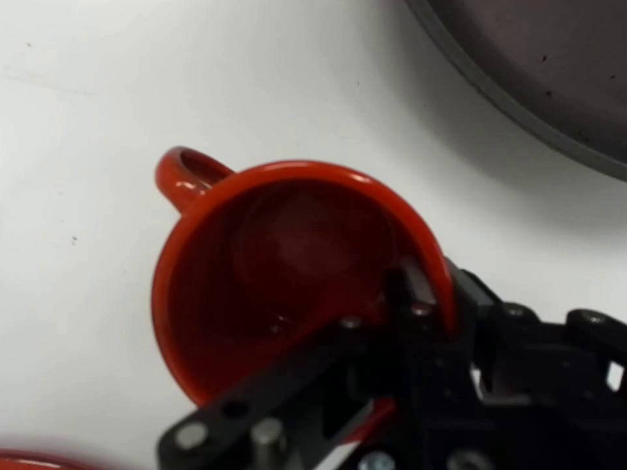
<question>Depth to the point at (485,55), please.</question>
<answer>8.5 inches</answer>
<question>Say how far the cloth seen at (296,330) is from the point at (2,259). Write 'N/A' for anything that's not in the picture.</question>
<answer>N/A</answer>
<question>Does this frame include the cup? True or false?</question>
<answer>true</answer>
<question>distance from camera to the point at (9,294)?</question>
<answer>9.1 inches</answer>
